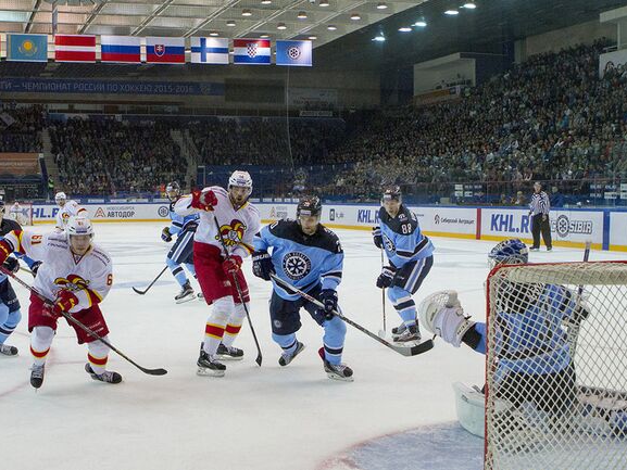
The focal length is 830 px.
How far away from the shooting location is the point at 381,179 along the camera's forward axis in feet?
64.7

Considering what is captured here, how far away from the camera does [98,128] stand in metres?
29.6

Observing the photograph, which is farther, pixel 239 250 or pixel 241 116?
pixel 241 116

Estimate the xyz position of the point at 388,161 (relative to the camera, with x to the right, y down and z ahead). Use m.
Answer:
(1.86, -1.84, 20.75)

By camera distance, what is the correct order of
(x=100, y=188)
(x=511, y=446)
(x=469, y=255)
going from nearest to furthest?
(x=511, y=446) < (x=469, y=255) < (x=100, y=188)

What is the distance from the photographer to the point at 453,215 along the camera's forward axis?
16.5 m

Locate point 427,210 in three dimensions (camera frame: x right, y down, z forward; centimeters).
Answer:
(236, -52, 1731)

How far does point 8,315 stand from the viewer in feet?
16.6

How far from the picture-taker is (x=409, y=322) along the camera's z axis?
226 inches

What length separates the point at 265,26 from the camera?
20.5 meters

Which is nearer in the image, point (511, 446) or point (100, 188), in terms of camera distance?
point (511, 446)

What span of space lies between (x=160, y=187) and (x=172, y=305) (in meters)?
18.0

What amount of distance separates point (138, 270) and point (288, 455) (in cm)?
743

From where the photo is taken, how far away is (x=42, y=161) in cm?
2783

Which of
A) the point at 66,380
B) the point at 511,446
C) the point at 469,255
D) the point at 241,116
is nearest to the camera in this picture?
the point at 511,446

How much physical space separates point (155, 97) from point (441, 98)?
412 inches

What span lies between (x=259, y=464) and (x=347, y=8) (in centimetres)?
1635

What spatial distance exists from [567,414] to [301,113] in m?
28.8

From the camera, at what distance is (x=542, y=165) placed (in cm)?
1559

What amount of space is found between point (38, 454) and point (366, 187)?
1716 cm

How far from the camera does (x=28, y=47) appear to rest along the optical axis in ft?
56.8

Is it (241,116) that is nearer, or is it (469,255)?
(469,255)

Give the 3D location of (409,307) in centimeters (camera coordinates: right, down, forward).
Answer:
(65, 50, 571)
